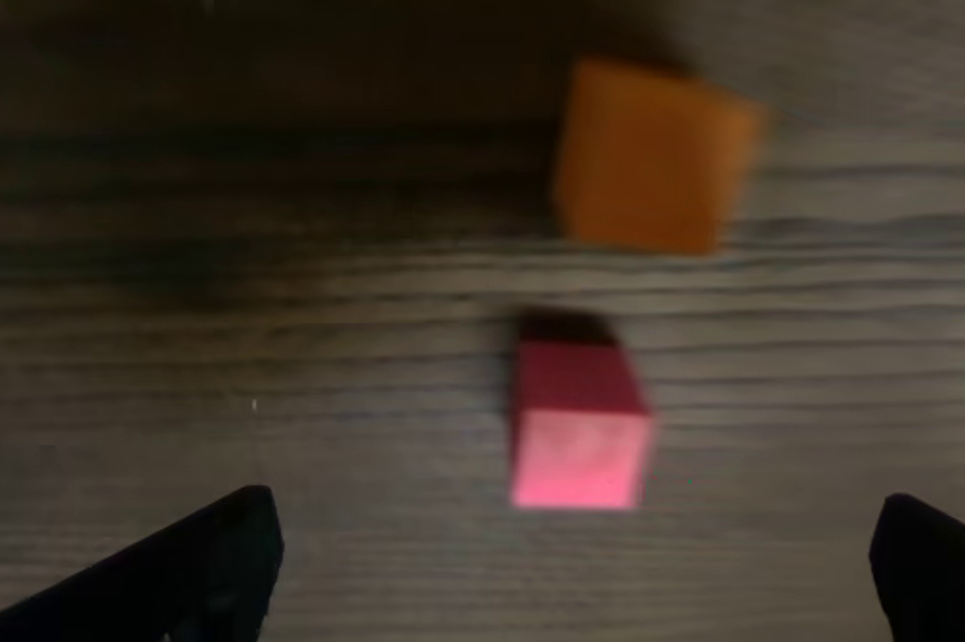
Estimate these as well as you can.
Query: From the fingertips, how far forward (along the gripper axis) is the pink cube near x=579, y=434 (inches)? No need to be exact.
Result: 1 in
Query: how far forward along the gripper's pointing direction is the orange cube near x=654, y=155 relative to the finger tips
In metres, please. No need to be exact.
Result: 0.03 m
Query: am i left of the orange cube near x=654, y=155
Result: yes
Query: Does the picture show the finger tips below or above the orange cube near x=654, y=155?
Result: below
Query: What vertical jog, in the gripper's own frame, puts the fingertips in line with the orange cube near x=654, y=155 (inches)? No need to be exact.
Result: 2 in up
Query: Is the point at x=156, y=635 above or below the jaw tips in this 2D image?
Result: below
